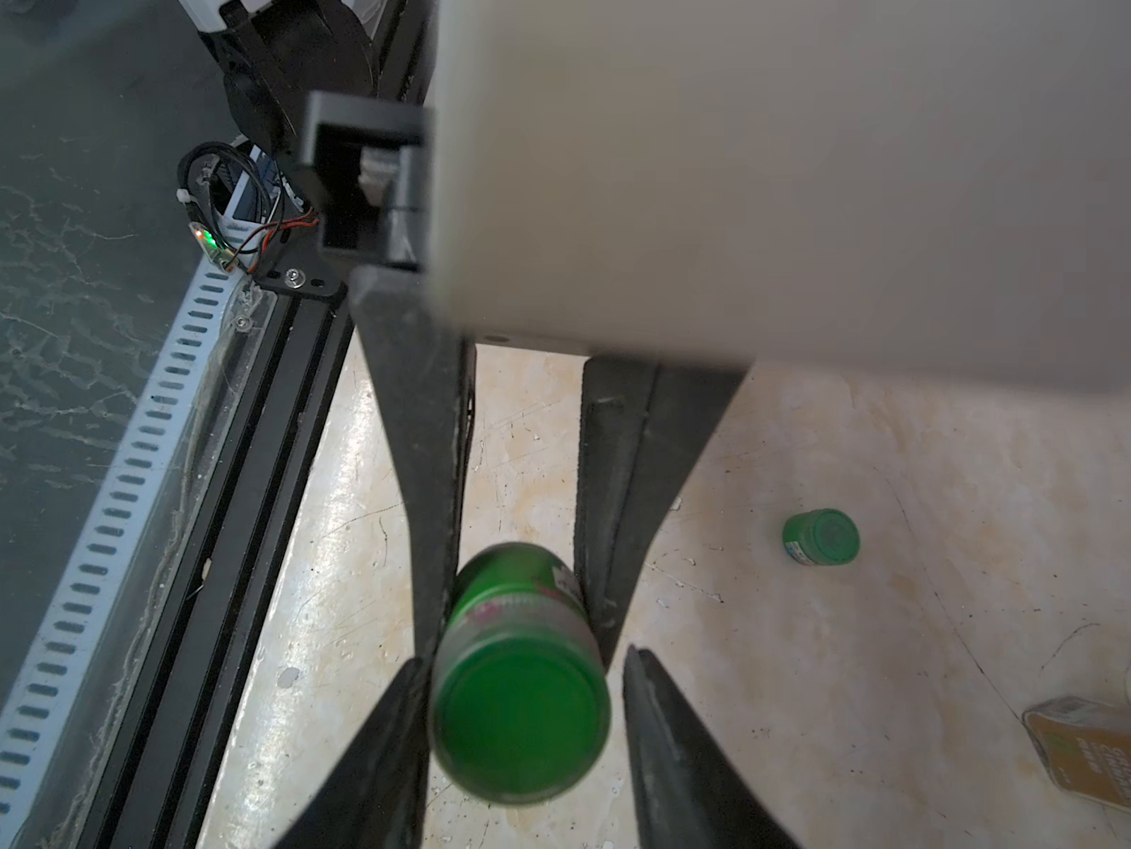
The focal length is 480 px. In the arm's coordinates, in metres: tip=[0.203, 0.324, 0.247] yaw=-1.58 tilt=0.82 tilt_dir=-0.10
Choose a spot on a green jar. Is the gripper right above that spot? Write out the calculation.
Green jar: pixel (517, 682)
Where the gripper would land: (529, 680)
Gap right in the picture ≈ -0.003 m
Gap up in the picture ≈ 0.002 m
Picture right, in the arm's axes = (cos(yaw), sin(yaw)) = (cos(-1.58), sin(-1.58)) = (-0.009, -1.000)
Picture up, in the arm's axes = (-sin(yaw), cos(yaw)) = (1.000, -0.009)
Move = gap right · picture right + gap up · picture up = -0.003 · (-0.009, -1.000) + 0.002 · (1.000, -0.009) = (0.002, 0.003) m
Goal = tip + move = (0.203, 0.324) + (0.002, 0.003) = (0.205, 0.327) m
Length of the move = √(0.002² + 0.003²) = 0.004 m
Lined up (within 0.02 m)? 0.004 < 0.02, so yes
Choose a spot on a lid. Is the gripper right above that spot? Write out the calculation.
Lid: pixel (833, 526)
Where the gripper would land: (529, 680)
Gap right in the picture ≈ 0.217 m
Gap up in the picture ≈ 0.057 m
Picture right, in the arm's axes = (cos(yaw), sin(yaw)) = (cos(-1.58), sin(-1.58)) = (-0.009, -1.000)
Picture up, in the arm's axes = (-sin(yaw), cos(yaw)) = (1.000, -0.009)
Move = gap right · picture right + gap up · picture up = 0.217 · (-0.009, -1.000) + 0.057 · (1.000, -0.009) = (0.055, -0.218) m
Goal = tip + move = (0.203, 0.324) + (0.055, -0.218) = (0.258, 0.106) m
Length of the move = √(0.055² + (-0.218)²) = 0.225 m
Lined up (within 0.02 m)? 0.225 ≥ 0.02, so no
